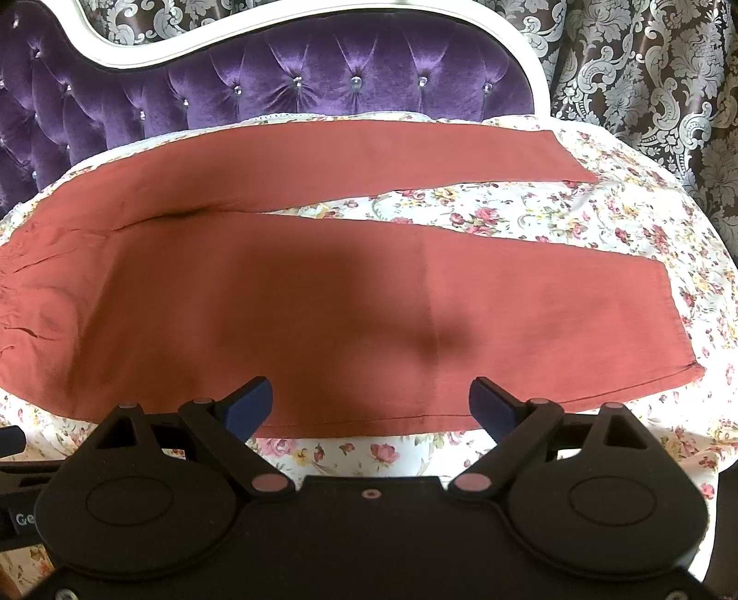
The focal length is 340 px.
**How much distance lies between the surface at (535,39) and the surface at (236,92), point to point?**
50.6 cm

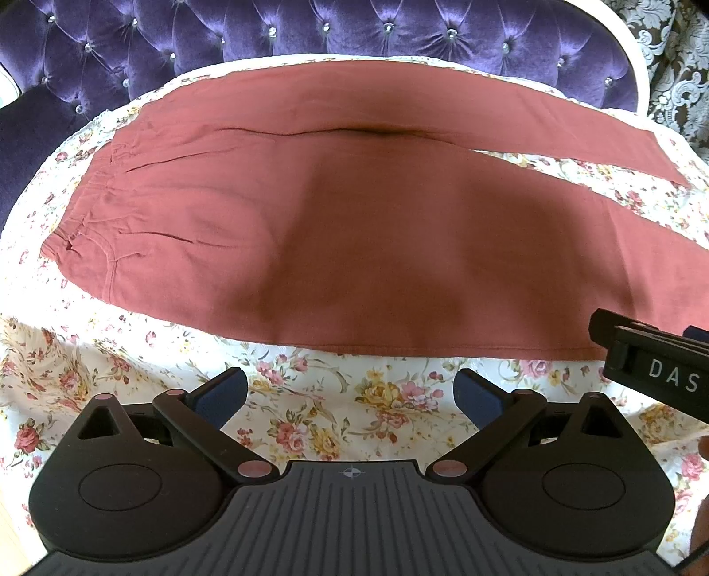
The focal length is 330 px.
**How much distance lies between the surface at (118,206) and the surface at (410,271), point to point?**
28.7 cm

